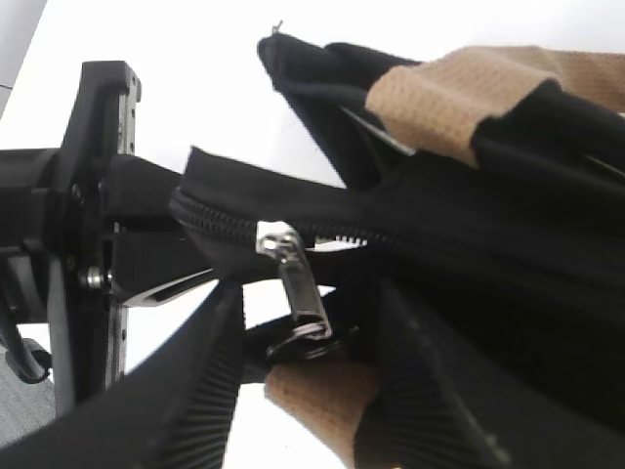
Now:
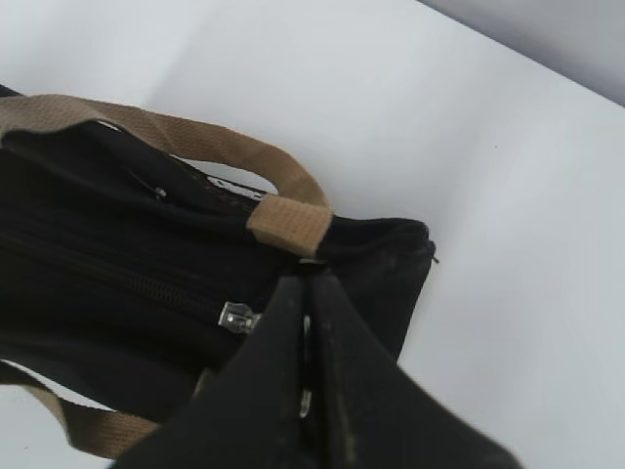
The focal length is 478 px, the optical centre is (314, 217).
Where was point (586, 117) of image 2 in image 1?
out of view
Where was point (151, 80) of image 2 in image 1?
[484, 17]
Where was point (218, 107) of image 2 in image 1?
[592, 34]
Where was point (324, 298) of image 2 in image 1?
on the gripper
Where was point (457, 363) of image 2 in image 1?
out of view
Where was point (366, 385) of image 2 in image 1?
on the gripper
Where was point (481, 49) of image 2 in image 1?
out of view
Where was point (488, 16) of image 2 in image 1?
out of view
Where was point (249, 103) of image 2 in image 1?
out of view
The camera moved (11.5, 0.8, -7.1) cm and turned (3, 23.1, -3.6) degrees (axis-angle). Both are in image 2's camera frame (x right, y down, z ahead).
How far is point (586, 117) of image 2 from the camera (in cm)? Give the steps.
Match in image 1: out of view, so can't triangulate
Depth ≈ 34.1 cm
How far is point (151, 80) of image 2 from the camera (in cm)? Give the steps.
Match in image 1: (484, 17)
Lens distortion: small
With the camera's turn undone = (484, 17) rotated by (-3, -23.1, 3.6) degrees = (294, 61)
Shift in x = 294 - 151 = 143 px
Pixels from centre = 294 - 314 = -20 px
Depth = (focal length * move right - pixels from centre * move ahead) / shift = (478 * 11.5 - (-20) * (-7.1)) / 143 = (5497 - 142) / 143 = 5355 / 143 = 37.4 cm
